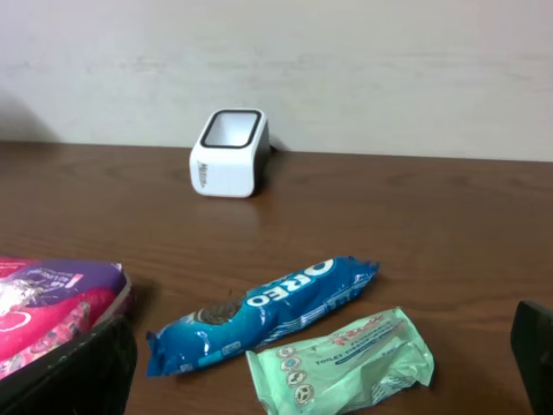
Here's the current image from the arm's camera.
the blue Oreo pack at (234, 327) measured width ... 0.041 metres
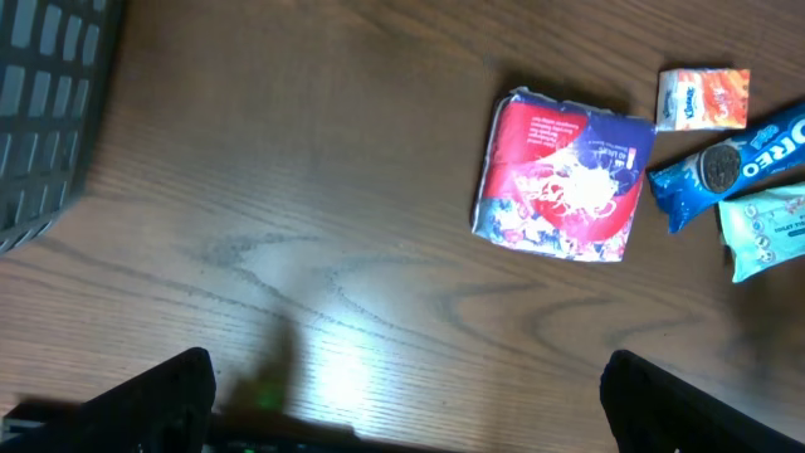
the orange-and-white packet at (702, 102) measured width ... 0.051 metres
